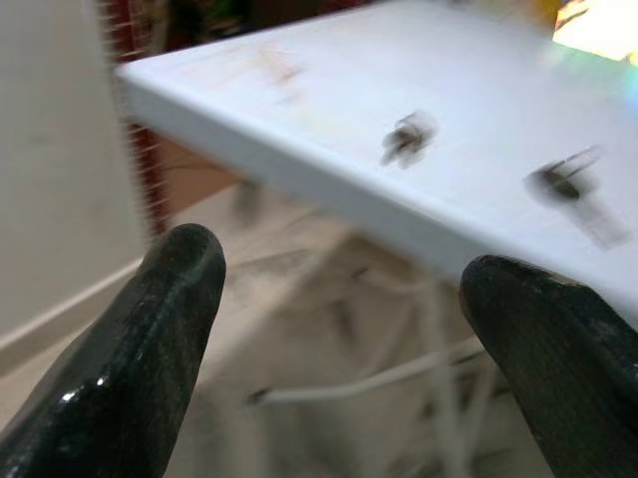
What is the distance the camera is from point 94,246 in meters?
0.911

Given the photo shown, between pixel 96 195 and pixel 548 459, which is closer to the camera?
pixel 548 459

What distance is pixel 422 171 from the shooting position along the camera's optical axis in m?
0.300

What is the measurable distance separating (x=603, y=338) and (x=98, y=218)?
99.0cm

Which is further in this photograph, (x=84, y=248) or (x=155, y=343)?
(x=84, y=248)

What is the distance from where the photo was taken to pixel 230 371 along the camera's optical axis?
0.935 m

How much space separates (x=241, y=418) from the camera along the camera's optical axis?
0.867 m

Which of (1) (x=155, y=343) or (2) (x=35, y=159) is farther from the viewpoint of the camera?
(2) (x=35, y=159)

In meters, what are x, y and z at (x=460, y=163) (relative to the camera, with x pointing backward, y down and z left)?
(-0.316, -0.058, -0.106)

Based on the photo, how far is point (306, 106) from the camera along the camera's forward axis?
36.3cm

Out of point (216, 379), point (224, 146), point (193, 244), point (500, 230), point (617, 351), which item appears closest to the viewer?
point (617, 351)

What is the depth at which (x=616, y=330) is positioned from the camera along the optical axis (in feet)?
0.211

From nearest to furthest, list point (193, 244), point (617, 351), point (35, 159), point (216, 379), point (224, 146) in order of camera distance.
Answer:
point (617, 351) < point (193, 244) < point (224, 146) < point (35, 159) < point (216, 379)

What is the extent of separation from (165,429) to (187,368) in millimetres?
12

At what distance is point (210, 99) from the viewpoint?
0.349m

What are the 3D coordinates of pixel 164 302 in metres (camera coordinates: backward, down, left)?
(-0.067, 0.011, 0.026)

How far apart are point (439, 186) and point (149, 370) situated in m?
0.257

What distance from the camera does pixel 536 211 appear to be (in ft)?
0.918

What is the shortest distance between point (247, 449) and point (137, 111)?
70.7 cm

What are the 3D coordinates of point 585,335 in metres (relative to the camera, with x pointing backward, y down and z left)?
(-0.064, 0.015, -0.041)

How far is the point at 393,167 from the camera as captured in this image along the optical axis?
29.9cm

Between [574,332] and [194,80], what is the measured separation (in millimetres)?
385

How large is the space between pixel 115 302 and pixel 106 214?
95.1 centimetres
